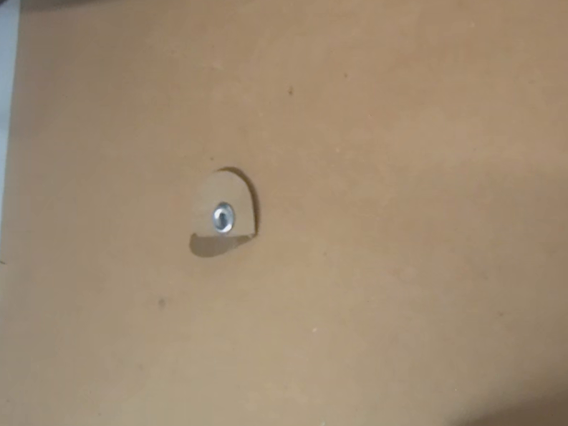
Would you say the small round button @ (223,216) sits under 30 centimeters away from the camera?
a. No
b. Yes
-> b
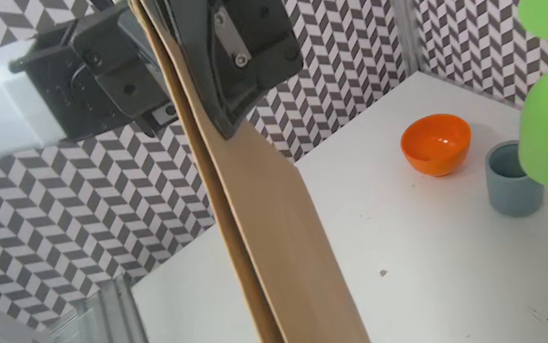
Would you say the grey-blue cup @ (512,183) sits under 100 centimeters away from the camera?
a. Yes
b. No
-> a
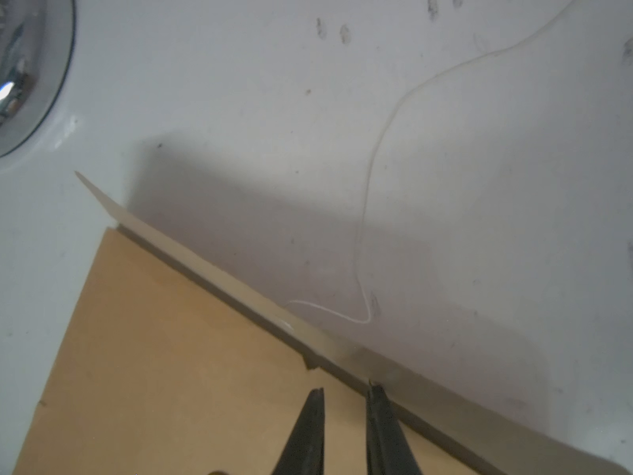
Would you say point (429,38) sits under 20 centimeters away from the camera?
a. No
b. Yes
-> b
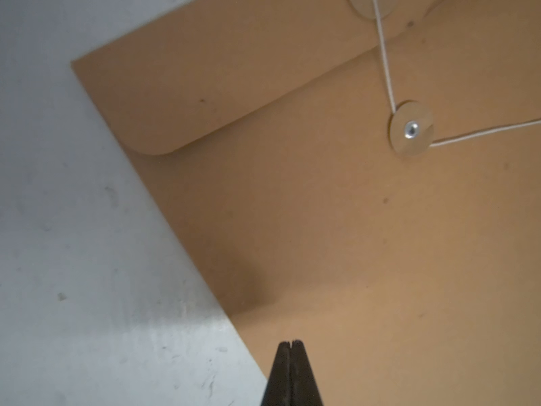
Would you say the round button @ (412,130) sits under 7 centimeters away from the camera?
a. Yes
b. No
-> b
